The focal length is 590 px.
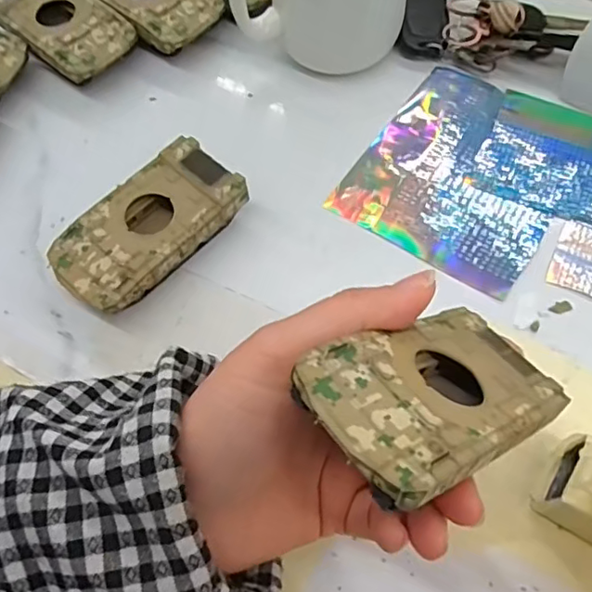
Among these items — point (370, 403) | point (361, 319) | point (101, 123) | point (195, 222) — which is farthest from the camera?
point (101, 123)

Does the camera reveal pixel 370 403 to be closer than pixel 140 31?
Yes

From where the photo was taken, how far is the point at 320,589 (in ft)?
0.769

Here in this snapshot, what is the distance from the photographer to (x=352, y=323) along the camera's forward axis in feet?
0.600

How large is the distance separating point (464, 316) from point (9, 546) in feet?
0.553

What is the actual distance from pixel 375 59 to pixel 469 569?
0.280m

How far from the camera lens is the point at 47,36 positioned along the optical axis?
0.347 metres

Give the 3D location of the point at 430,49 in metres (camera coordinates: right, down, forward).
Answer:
(0.081, -0.149, 0.353)

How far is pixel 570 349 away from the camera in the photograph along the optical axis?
0.908 feet

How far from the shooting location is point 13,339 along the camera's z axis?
0.951ft

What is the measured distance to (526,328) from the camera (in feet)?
0.924

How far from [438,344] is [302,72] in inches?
8.98

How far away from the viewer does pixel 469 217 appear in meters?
0.309

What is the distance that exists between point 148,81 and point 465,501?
11.88 inches

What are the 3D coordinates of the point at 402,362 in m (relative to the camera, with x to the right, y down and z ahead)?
(0.032, 0.020, 0.177)

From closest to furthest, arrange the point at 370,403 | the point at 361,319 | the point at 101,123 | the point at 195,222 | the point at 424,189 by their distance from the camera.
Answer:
the point at 370,403 → the point at 361,319 → the point at 195,222 → the point at 424,189 → the point at 101,123

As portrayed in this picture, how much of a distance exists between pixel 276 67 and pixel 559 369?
23.9cm

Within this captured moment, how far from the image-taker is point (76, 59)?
34.3 centimetres

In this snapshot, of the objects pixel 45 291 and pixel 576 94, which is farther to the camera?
pixel 576 94

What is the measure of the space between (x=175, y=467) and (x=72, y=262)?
0.153 m

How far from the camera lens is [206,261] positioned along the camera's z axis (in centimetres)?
30.4

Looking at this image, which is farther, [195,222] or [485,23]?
[485,23]

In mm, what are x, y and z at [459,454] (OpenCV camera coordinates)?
(43, 41, 153)
